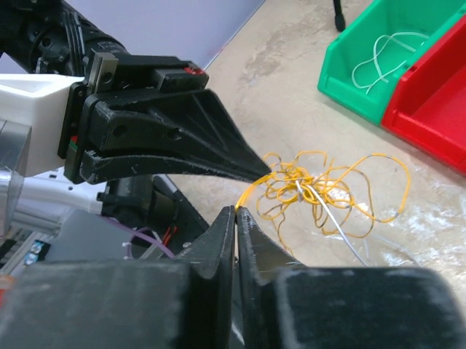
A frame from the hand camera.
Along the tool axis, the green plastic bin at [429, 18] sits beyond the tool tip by 0.344 m.
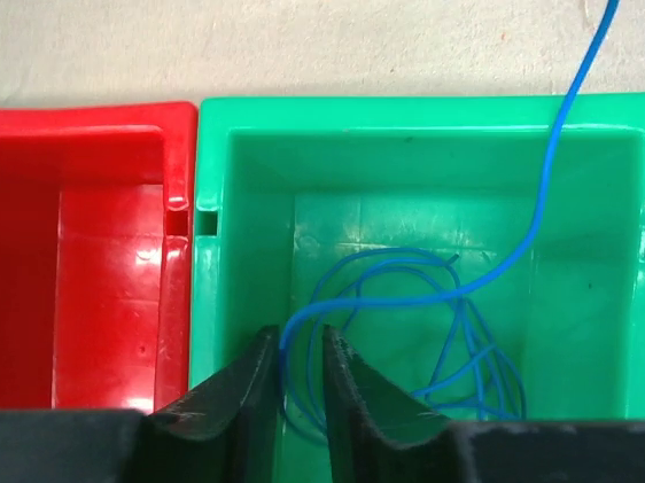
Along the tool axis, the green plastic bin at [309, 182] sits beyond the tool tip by 0.057 m.
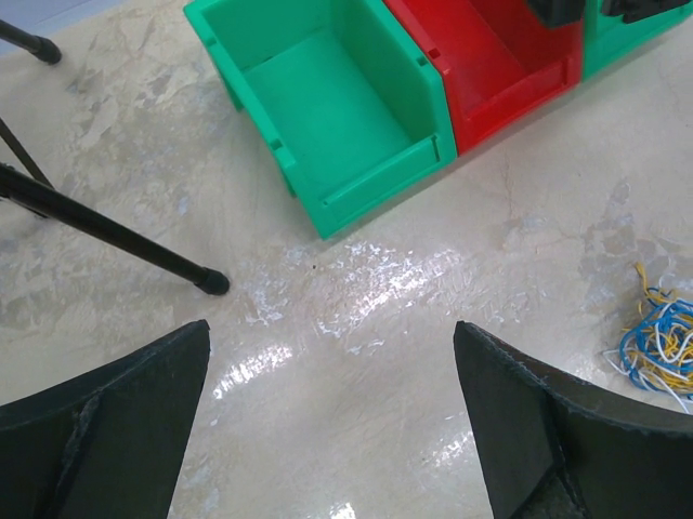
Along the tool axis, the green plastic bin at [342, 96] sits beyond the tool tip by 0.261 m.
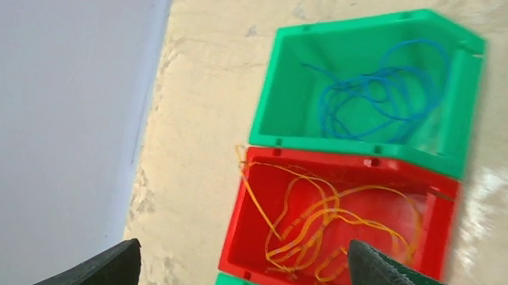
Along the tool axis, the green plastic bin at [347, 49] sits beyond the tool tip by 0.236 m.
